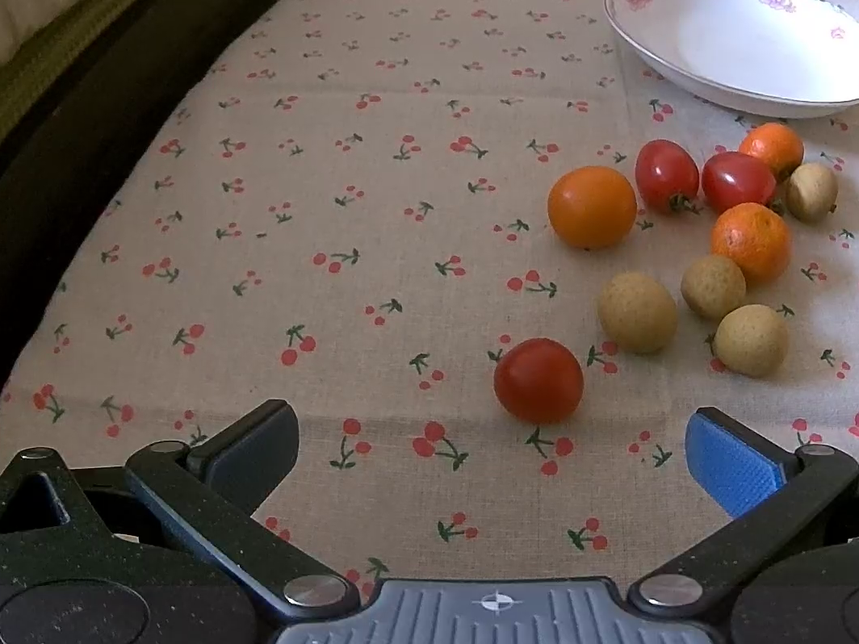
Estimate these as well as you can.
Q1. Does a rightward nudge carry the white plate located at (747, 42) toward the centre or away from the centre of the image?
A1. away from the centre

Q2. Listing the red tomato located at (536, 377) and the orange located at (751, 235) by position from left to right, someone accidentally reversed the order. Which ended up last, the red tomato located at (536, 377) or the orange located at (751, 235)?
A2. the red tomato

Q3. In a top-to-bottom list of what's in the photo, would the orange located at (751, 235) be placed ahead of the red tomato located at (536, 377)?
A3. yes

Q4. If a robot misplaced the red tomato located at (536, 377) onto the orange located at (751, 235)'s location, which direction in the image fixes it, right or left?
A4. left

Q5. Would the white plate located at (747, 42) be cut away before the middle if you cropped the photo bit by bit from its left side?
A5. no

